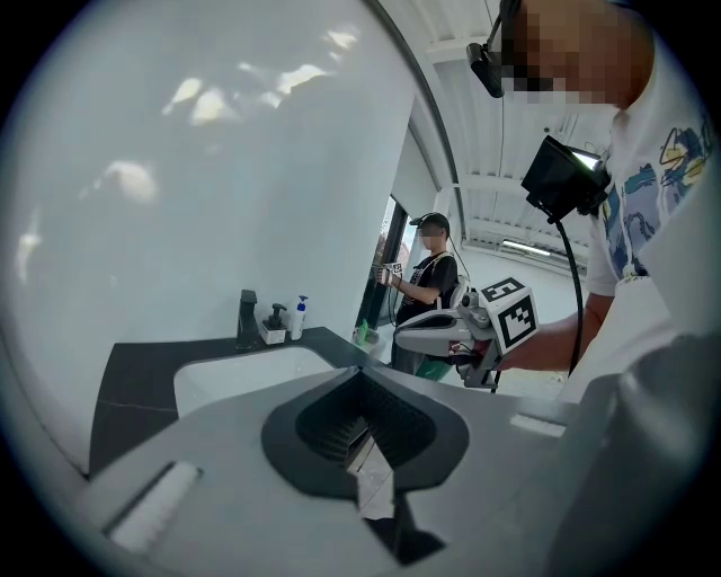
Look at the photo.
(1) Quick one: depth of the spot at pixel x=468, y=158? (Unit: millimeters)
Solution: 1886 mm
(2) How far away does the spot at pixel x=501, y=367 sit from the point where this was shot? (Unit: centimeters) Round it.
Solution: 19 cm
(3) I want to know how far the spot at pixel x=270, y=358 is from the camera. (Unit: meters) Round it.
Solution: 0.50 m
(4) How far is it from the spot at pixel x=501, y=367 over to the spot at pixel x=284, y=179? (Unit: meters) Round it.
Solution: 0.73 m
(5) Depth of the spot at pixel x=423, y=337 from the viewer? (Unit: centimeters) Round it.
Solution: 21 cm
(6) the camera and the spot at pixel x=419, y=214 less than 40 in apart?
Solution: no
